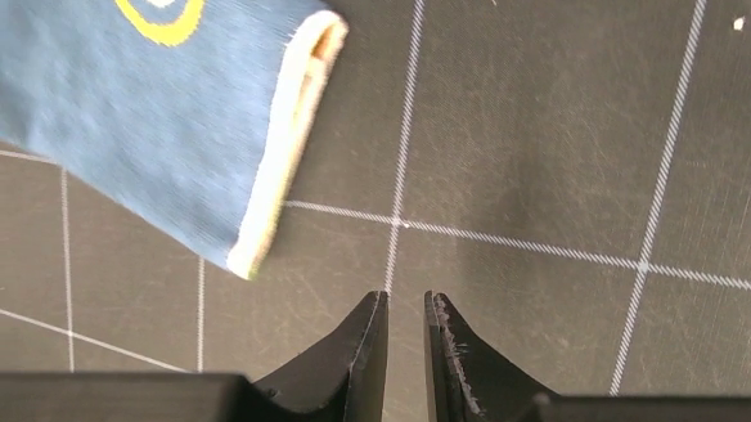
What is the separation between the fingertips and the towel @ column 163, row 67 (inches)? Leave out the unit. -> 7.2
